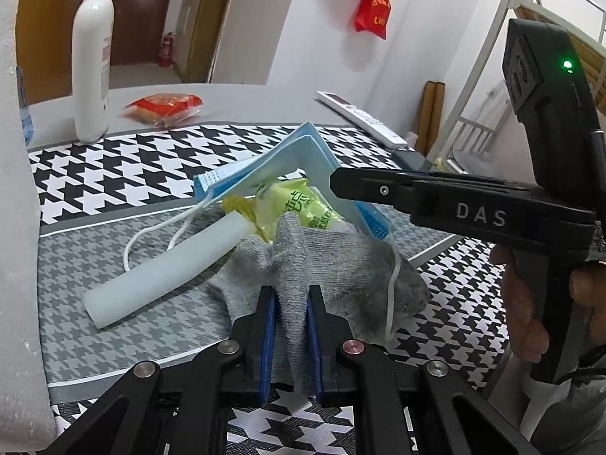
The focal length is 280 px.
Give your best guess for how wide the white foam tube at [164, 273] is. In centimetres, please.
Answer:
2.0 centimetres
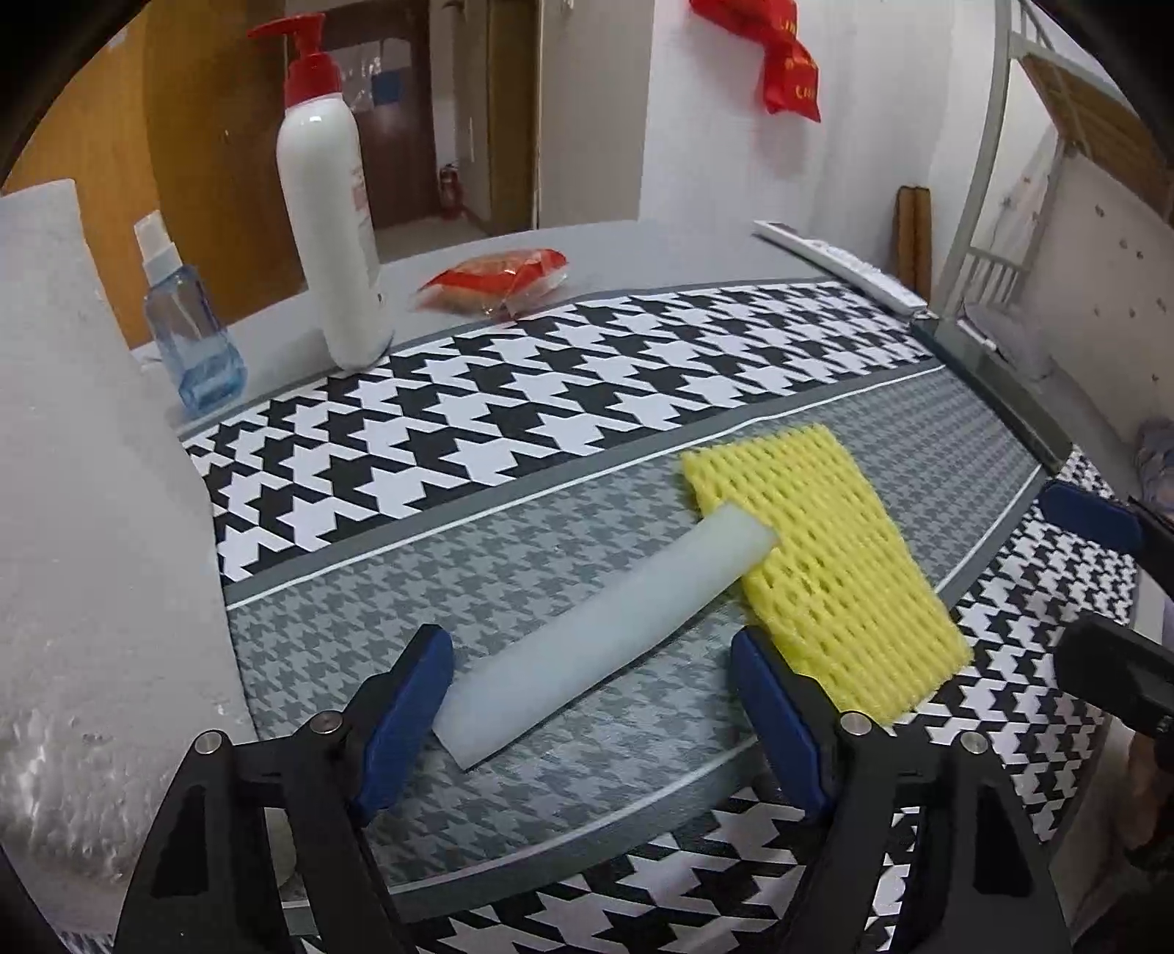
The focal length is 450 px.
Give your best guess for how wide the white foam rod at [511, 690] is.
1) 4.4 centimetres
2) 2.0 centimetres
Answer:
2
